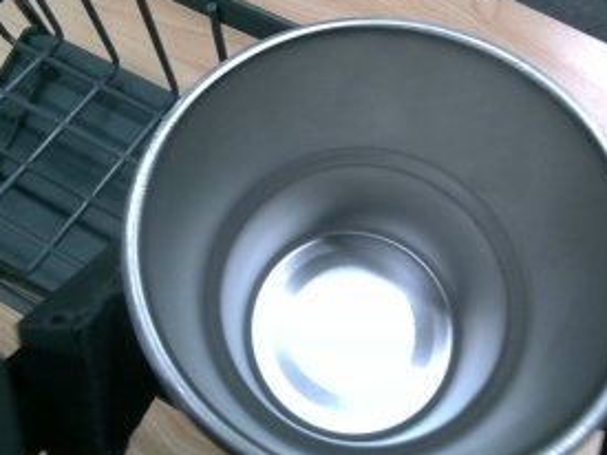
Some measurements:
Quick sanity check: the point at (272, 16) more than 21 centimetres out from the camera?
Nope
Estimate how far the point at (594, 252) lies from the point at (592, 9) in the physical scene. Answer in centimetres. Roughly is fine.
About 137 centimetres
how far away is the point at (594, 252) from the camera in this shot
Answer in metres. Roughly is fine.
About 0.07 metres
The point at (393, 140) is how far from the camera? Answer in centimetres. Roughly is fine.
About 9 centimetres
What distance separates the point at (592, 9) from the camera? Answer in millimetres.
About 1124 millimetres
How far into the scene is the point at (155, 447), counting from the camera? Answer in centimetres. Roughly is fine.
About 18 centimetres
